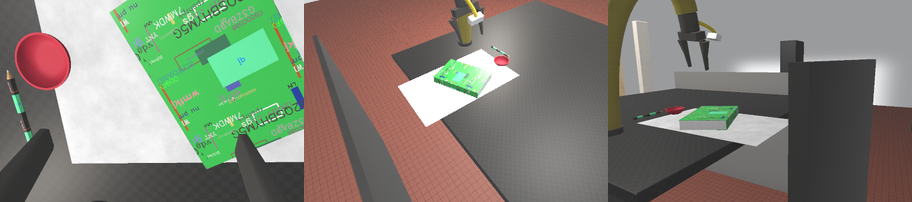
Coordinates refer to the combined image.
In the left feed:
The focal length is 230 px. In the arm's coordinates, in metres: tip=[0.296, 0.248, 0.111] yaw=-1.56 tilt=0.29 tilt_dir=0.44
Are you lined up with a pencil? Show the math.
Pencil: at (19, 106)
Spot straight below the gripper: (172, 70)
Offset right in the picture ≈ -0.243 m
Offset up in the picture ≈ -0.077 m
Picture right, in the arm's axes = (cos(yaw), sin(yaw)) = (cos(-1.56), sin(-1.56)) = (0.011, -1.000)
Picture up, in the arm's axes = (-sin(yaw), cos(yaw)) = (1.000, 0.011)
Move = offset right * picture right + offset up * picture up = -0.243 * (0.011, -1.000) + (-0.077) * (1.000, 0.011) = (-0.080, 0.242) m
New position = tip + move = (0.296, 0.248) + (-0.080, 0.242) = (0.216, 0.490) m
Distance to move = sqrt((-0.080)^2 + 0.242^2) = 0.255 m
Lined up (within 0.02 m)? 0.255 >= 0.02, so no
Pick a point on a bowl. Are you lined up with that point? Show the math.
Bowl: at (42, 60)
Spot straight below the gripper: (172, 70)
Offset right in the picture ≈ -0.197 m
Offset up in the picture ≈ -0.004 m
Picture right, in the arm's axes = (cos(yaw), sin(yaw)) = (cos(-1.56), sin(-1.56)) = (0.011, -1.000)
Picture up, in the arm's axes = (-sin(yaw), cos(yaw)) = (1.000, 0.011)
Move = offset right * picture right + offset up * picture up = -0.197 * (0.011, -1.000) + (-0.004) * (1.000, 0.011) = (-0.006, 0.197) m
New position = tip + move = (0.296, 0.248) + (-0.006, 0.197) = (0.290, 0.445) m
Distance to move = sqrt((-0.006)^2 + 0.197^2) = 0.197 m
Lined up (within 0.02 m)? 0.197 >= 0.02, so no
